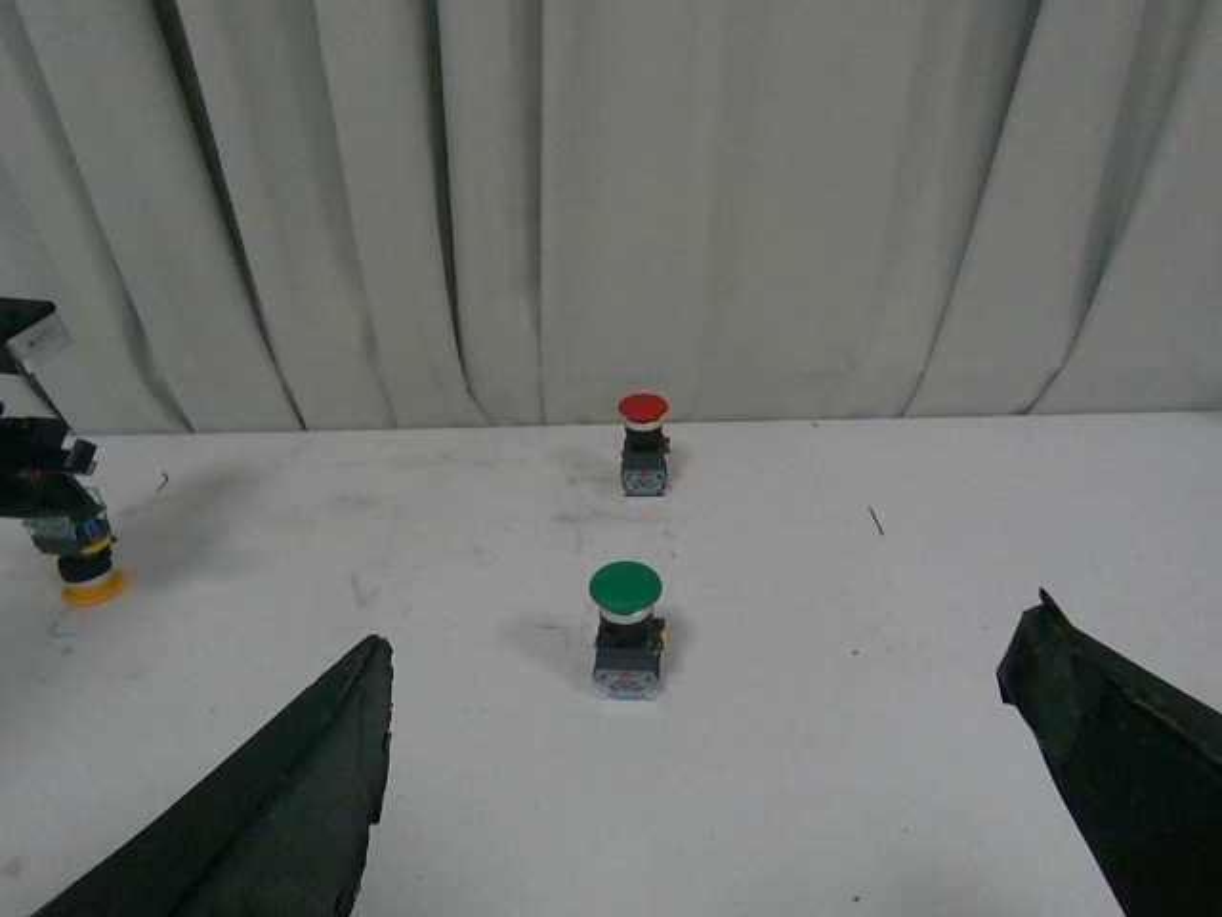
<question>If a second camera were placed far out along the first camera's view direction, facing back at it, which object would it see as closer, the green button @ (x=625, y=587) or the red-capped button @ (x=642, y=409)?</question>
<answer>the red-capped button</answer>
<question>If the image is read out row by row starting from the top, is the red-capped button @ (x=642, y=409) reached after the green button @ (x=625, y=587)?</question>
<answer>no</answer>
<question>Judging sizes from this photo as if everything were the same distance away, would you overestimate or underestimate the size of the green button @ (x=625, y=587) relative to the red-capped button @ (x=642, y=409)?</question>
<answer>overestimate</answer>
